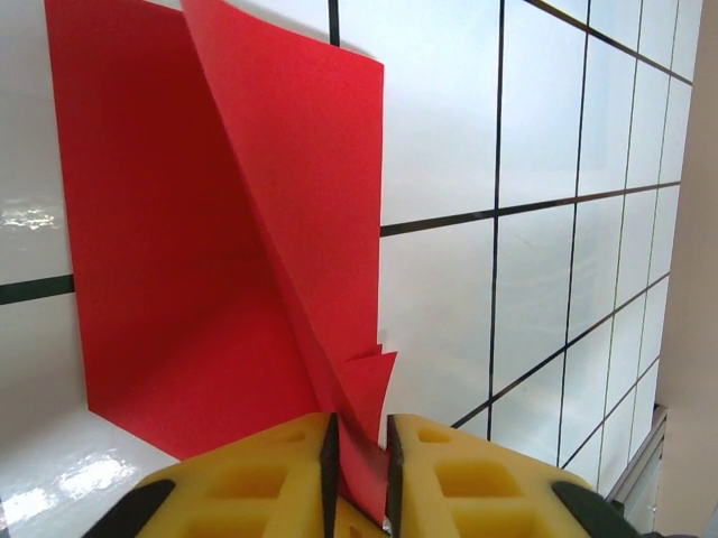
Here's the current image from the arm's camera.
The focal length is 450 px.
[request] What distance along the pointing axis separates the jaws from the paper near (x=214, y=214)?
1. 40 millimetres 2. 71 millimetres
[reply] 1. 40 millimetres
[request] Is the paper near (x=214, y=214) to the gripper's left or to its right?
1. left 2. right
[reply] 1. left
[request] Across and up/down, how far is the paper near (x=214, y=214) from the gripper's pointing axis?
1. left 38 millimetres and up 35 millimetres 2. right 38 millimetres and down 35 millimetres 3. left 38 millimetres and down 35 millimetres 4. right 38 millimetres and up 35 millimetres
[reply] 1. left 38 millimetres and up 35 millimetres
